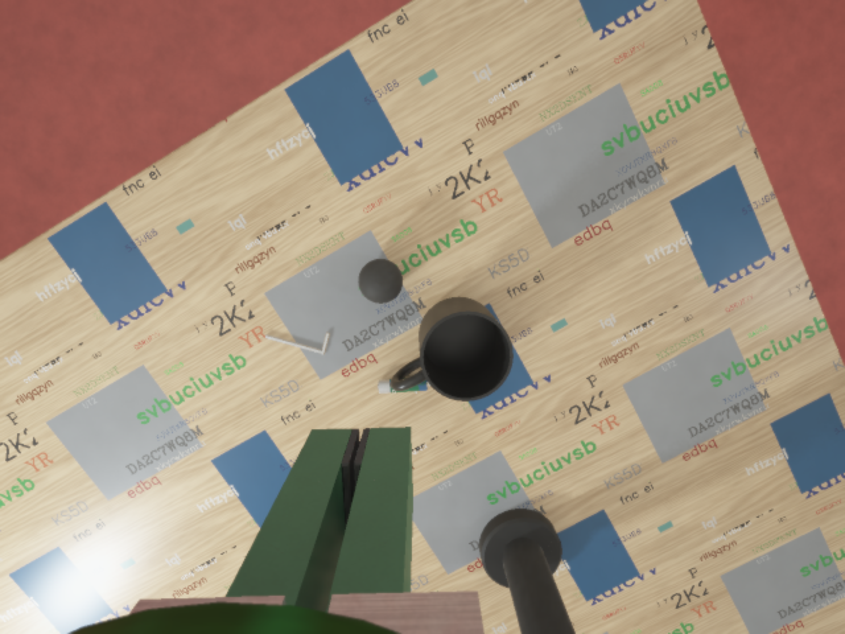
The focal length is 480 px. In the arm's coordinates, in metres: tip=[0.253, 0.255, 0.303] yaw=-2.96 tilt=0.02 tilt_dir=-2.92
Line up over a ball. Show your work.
Ball: pixel (380, 280)
Spot straight below the gripper: (396, 291)
Gap right in the image ≈ -0.014 m
Gap up in the image ≈ 0.013 m
Image right, in the arm's axes = (cos(yaw), sin(yaw)) = (cos(-2.96), sin(-2.96)) = (-0.984, -0.181)
Image up, in the arm's axes = (-sin(yaw), cos(yaw)) = (0.181, -0.984)
Move = gap right × image right + gap up × image up = -0.014 × (-0.984, -0.181) + 0.013 × (0.181, -0.984) = (0.016, -0.010) m
Goal = tip + move = (0.253, 0.255) + (0.016, -0.010) = (0.269, 0.245) m
Length of the move = √(0.016² + (-0.010)²) = 0.019 m
Lined up before moving (within 0.02 m)? 0.019 < 0.02, so yes
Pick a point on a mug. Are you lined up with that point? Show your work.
Mug: pixel (460, 352)
Spot straight below the gripper: (396, 291)
Gap right in the image ≈ 0.063 m
Gap up in the image ≈ -0.068 m
Image right, in the arm's axes = (cos(yaw), sin(yaw)) = (cos(-2.96), sin(-2.96)) = (-0.984, -0.181)
Image up, in the arm's axes = (-sin(yaw), cos(yaw)) = (0.181, -0.984)
Move = gap right × image right + gap up × image up = 0.063 × (-0.984, -0.181) + (-0.068) × (0.181, -0.984) = (-0.074, 0.056) m
Goal = tip + move = (0.253, 0.255) + (-0.074, 0.056) = (0.179, 0.311) m
Length of the move = √((-0.074)² + 0.056²) = 0.093 m
Lined up (within 0.02 m)? 0.093 ≥ 0.02, so no
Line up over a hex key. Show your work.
Hex key: pixel (300, 345)
Spot straight below the gripper: (396, 291)
Gap right in the image ≈ -0.101 m
Gap up in the image ≈ -0.057 m
Image right, in the arm's axes = (cos(yaw), sin(yaw)) = (cos(-2.96), sin(-2.96)) = (-0.984, -0.181)
Image up, in the arm's axes = (-sin(yaw), cos(yaw)) = (0.181, -0.984)
Move = gap right × image right + gap up × image up = -0.101 × (-0.984, -0.181) + (-0.057) × (0.181, -0.984) = (0.089, 0.074) m
Goal = tip + move = (0.253, 0.255) + (0.089, 0.074) = (0.342, 0.329) m
Length of the move = √(0.089² + 0.074²) = 0.116 m
Lined up before moving (within 0.02 m)? 0.116 ≥ 0.02, so no
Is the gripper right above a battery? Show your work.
Battery: pixel (384, 387)
Spot straight below the gripper: (396, 291)
Gap right in the image ≈ -0.015 m
Gap up in the image ≈ -0.101 m
Image right, in the arm's axes = (cos(yaw), sin(yaw)) = (cos(-2.96), sin(-2.96)) = (-0.984, -0.181)
Image up, in the arm's axes = (-sin(yaw), cos(yaw)) = (0.181, -0.984)
Move = gap right × image right + gap up × image up = -0.015 × (-0.984, -0.181) + (-0.101) × (0.181, -0.984) = (-0.004, 0.102) m
Goal = tip + move = (0.253, 0.255) + (-0.004, 0.102) = (0.249, 0.357) m
Length of the move = √((-0.004)² + 0.102²) = 0.102 m
Lined up (within 0.02 m)? 0.102 ≥ 0.02, so no
